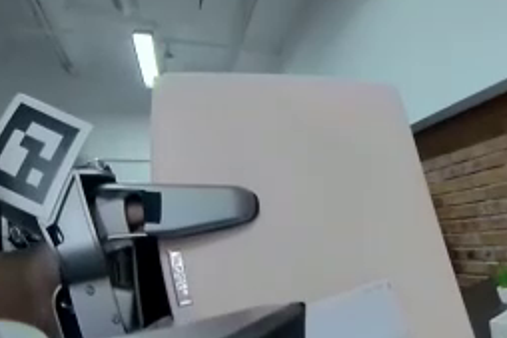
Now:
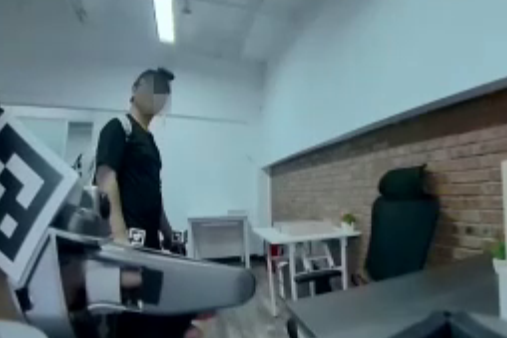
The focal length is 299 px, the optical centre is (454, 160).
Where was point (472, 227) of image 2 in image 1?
[473, 251]
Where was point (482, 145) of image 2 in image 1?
[474, 161]
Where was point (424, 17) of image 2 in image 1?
[401, 34]
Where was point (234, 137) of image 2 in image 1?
hidden
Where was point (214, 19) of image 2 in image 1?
[197, 60]
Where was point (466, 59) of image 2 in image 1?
[447, 72]
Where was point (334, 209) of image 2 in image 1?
hidden
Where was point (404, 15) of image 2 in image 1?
[381, 35]
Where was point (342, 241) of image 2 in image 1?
hidden
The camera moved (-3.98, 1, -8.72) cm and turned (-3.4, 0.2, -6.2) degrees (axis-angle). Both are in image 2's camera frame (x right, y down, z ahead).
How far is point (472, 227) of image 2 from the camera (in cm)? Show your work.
In image 1: (473, 251)
Lens distortion: small
Corrected for the turn = (473, 251) rotated by (3.4, -0.2, 6.2) degrees = (463, 233)
Disparity in x = 463 - 472 = -9 px, too small to triangulate
Depth by eye: about 131.3 cm
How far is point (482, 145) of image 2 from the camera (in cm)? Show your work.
In image 1: (474, 161)
Lens distortion: small
Corrected for the turn = (474, 161) rotated by (3.4, -0.2, 6.2) degrees = (474, 145)
Disparity in x = 474 - 482 = -8 px, too small to triangulate
Depth by eye: about 129.9 cm
